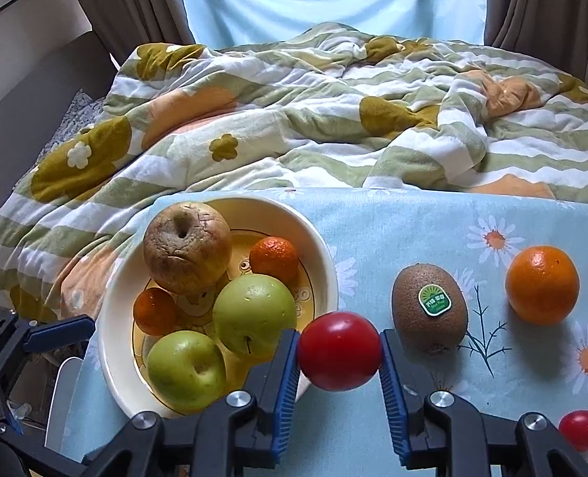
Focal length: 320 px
Question: Give me the range from the camera to the point at <448, 457>. Reply in plain English.
Answer: 4.8 centimetres from the camera.

Question: What's the depth to the point at <497, 410>? Reply in plain English.
Answer: Roughly 15.3 centimetres.

Question: Camera distance of the cloth at <495, 384>? Reply in plain English.
Answer: Roughly 16.3 centimetres.

Question: Locate a tomato and estimate the distance from the camera (centimetres).
Answer: <340, 350>, 9.6 centimetres

